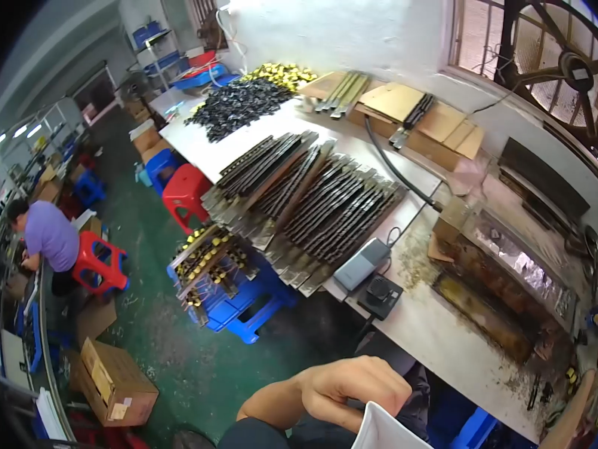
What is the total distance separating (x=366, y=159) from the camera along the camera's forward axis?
0.678 m

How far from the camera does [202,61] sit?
1469 millimetres

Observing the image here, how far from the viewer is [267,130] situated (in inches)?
33.02

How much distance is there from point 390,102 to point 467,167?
349mm

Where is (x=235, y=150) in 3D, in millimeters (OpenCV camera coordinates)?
(-228, -266, 779)

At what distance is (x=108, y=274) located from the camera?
4.561 ft

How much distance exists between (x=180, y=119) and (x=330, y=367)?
5.231ft

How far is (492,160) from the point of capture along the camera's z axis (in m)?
0.604

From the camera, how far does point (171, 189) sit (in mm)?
1234

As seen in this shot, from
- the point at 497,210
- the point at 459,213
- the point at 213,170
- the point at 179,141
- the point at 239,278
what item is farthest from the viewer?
the point at 179,141

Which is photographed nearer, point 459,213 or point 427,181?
point 459,213

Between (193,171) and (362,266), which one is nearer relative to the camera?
(362,266)

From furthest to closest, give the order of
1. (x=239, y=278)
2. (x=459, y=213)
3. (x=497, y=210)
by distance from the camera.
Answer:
(x=239, y=278) > (x=497, y=210) > (x=459, y=213)

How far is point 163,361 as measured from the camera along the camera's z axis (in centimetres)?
108.4

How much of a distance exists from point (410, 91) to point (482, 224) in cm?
60.7

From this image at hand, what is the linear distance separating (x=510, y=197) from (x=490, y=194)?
0.293ft

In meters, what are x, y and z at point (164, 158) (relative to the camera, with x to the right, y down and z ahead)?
(-1.116, -0.549, 1.614)

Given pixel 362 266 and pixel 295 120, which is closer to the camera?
pixel 362 266

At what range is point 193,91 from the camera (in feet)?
4.821

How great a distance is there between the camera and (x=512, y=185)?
518mm

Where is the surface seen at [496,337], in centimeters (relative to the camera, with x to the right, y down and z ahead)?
(44.0, 25.2, 32.7)

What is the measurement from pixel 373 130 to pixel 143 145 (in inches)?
93.52

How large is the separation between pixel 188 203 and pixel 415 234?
3.994 ft
